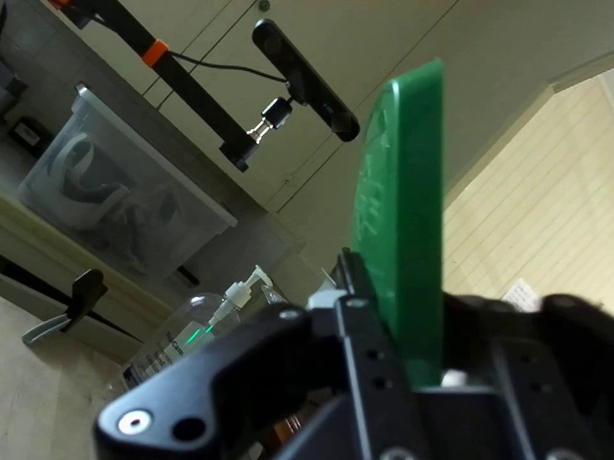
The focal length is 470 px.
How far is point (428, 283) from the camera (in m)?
0.122
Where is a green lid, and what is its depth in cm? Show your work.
Location: (399, 193)
Endpoints: (396, 345), (398, 77)
Size in pixels = sqrt((398 - 396)^2 + (345 - 77)^2) = 268 px
Actual size ≈ 6.9 cm
Distance = focal length * actual size / size in pixels = 470 * 6.9 / 268 = 12.1 cm
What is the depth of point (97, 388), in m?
0.623
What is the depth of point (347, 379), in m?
0.091
